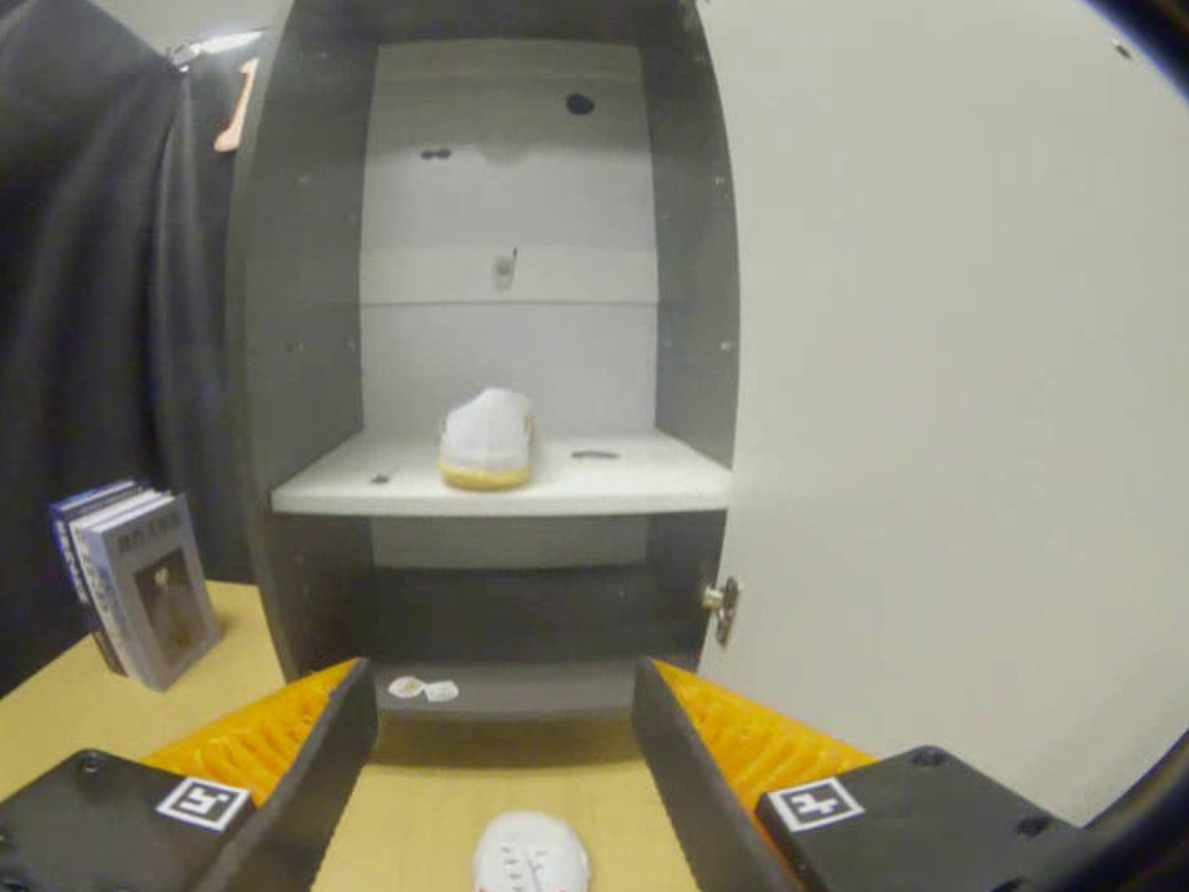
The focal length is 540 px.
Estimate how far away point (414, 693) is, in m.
0.386
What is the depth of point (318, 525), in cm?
43.1
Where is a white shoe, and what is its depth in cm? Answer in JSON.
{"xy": [486, 435], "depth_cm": 34.1}
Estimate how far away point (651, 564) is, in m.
0.600
